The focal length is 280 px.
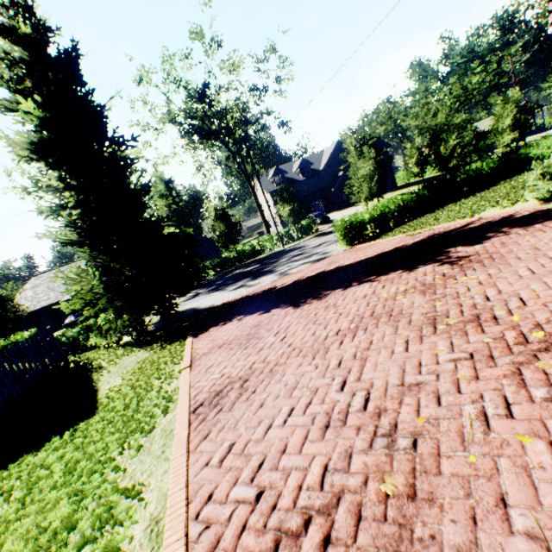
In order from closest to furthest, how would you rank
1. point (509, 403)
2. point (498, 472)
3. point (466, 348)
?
1. point (498, 472)
2. point (509, 403)
3. point (466, 348)

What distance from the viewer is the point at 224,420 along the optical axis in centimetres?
350

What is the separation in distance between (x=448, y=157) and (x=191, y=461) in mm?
25416

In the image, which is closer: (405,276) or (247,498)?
(247,498)

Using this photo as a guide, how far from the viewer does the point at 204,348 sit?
272 inches

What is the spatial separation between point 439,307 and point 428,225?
30.2 feet

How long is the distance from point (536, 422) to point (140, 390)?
6.29m

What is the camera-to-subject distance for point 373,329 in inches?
171

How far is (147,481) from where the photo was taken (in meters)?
2.96

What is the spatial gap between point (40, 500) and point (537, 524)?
4.56 meters

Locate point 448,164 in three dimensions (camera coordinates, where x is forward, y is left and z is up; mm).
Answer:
(21828, -13608, 8834)

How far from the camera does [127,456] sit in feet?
11.5

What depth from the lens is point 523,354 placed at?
106 inches

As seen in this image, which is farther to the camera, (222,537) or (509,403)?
(509,403)

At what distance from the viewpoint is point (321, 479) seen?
7.30 feet

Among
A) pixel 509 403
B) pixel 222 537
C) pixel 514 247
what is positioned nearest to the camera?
pixel 222 537

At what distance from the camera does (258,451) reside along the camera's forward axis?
2.77 m

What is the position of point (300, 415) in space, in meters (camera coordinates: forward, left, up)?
(3.05, -0.27, -1.54)

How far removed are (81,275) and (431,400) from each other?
12.0m

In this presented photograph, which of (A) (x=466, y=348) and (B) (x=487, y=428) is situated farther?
(A) (x=466, y=348)

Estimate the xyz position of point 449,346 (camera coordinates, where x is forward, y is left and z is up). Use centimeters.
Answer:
(322, -203, -82)

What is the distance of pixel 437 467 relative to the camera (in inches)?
77.7

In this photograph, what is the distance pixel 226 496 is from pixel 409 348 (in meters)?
2.57
